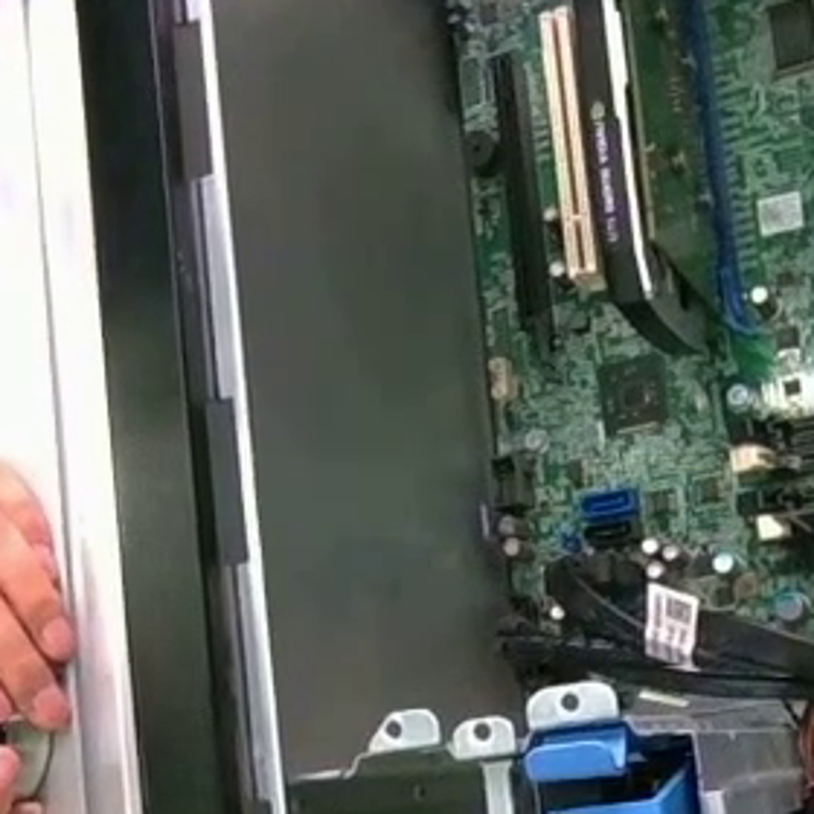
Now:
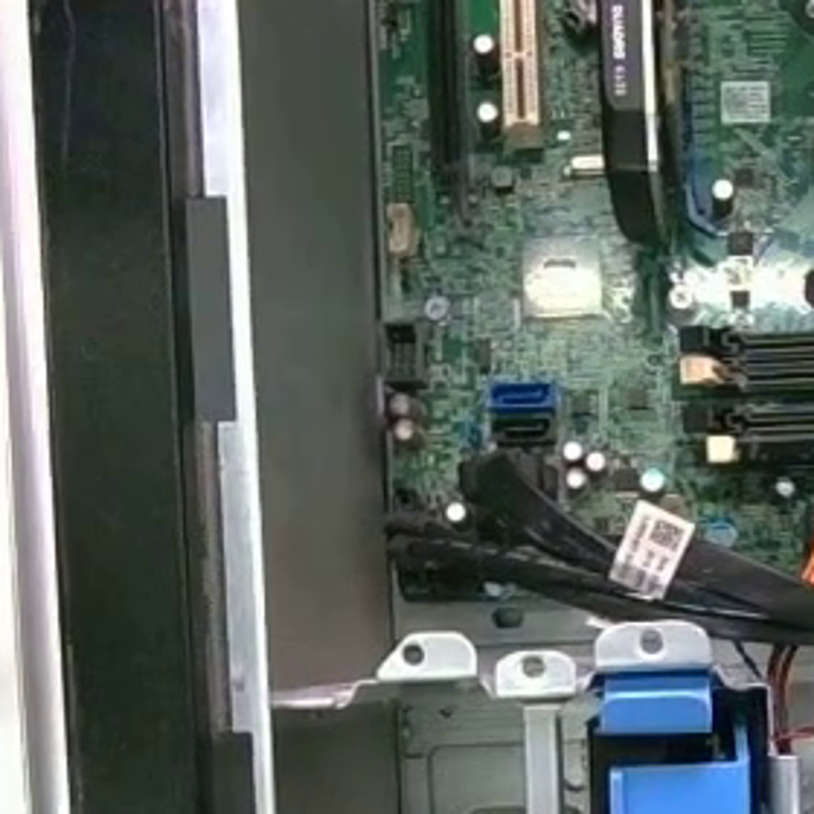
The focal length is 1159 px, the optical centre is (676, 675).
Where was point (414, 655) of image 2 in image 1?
[394, 730]
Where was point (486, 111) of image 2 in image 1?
[556, 269]
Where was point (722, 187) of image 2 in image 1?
[758, 293]
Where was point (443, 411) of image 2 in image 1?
[548, 526]
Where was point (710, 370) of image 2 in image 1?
[757, 457]
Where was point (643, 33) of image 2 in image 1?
[628, 186]
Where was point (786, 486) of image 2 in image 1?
out of view
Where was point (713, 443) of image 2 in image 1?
[762, 522]
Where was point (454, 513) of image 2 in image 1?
[557, 612]
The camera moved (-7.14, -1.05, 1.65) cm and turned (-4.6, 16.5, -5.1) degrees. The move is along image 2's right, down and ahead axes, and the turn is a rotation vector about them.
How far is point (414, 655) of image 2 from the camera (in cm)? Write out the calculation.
Same point in image 1: (394, 730)
Lens distortion: small
Corrected for the turn = (394, 730) rotated by (4.6, -16.5, 5.1) degrees = (2, 593)
Disparity in x = 2 - 414 = -412 px
Pixels from centre = 2 - 676 = -674 px
Depth = (focal length * move right - pixels from centre * move ahead) / disparity = (1159 * (-7.14) - (-674) * 1.65) / (-412) = (-8275.26 - (-1112.1)) / (-412) = -7163.16 / (-412) = 17.4 cm
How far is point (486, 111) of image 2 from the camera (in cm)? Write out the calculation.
Same point in image 1: (556, 269)
Lens distortion: small
Corrected for the turn = (556, 269) rotated by (4.6, -16.5, 5.1) degrees = (234, 101)
Disparity in x = 234 - 486 = -252 px
Pixels from centre = 234 - 676 = -442 px
Depth = (focal length * move right - pixels from centre * move ahead) / disparity = (1159 * (-7.14) - (-442) * 1.65) / (-252) = (-8275.26 - (-729.3)) / (-252) = -7545.96 / (-252) = 29.9 cm
